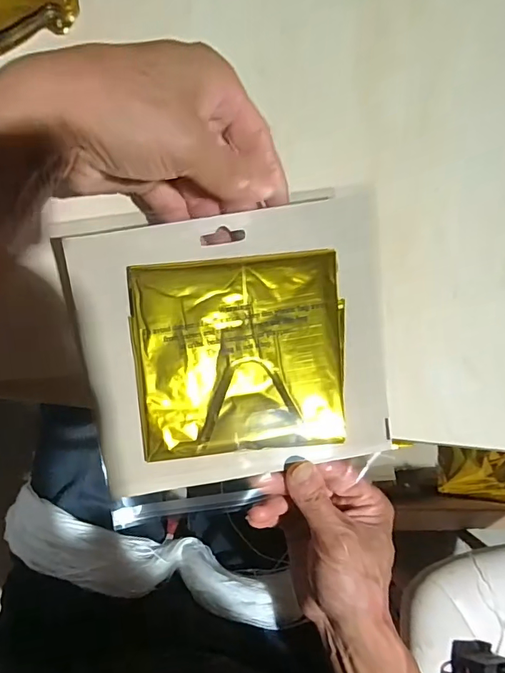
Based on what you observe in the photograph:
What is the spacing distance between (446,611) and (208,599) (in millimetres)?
422

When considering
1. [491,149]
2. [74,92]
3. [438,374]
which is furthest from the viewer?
[491,149]

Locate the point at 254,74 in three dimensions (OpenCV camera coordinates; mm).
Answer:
(-6, -180, 385)

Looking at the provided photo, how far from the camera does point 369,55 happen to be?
1.315 ft

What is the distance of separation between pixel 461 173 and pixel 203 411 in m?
0.258

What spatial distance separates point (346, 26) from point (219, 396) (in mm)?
289

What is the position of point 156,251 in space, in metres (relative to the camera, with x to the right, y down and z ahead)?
(-0.062, -0.048, 0.292)

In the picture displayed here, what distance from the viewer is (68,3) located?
1.088 ft

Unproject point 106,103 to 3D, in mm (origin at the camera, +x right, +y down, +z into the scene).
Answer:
(-68, -100, 222)

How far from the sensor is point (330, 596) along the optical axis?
0.289 m

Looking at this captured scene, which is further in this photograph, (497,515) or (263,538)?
(497,515)

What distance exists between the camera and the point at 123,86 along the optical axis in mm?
224

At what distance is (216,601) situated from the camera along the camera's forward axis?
39.7 centimetres

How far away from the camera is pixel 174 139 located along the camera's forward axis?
24.3 centimetres

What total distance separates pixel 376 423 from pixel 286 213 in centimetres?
14.9

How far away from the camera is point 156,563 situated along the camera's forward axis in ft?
1.270

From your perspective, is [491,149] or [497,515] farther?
[497,515]

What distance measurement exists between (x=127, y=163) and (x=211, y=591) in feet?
1.194

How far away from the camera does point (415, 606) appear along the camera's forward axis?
0.643m

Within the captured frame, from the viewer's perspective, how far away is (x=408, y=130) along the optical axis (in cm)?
39.3

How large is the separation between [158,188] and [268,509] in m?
0.220

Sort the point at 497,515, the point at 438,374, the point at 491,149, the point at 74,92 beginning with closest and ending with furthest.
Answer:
the point at 74,92, the point at 438,374, the point at 491,149, the point at 497,515

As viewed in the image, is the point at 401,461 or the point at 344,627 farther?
the point at 401,461
